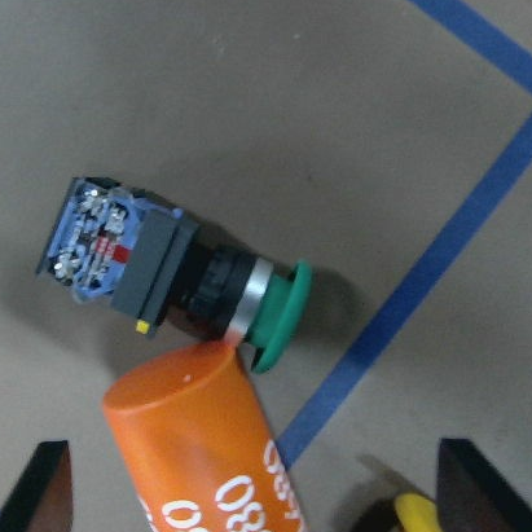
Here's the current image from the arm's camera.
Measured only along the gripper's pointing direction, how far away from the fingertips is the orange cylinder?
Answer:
0.9 cm
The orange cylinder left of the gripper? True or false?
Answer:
True
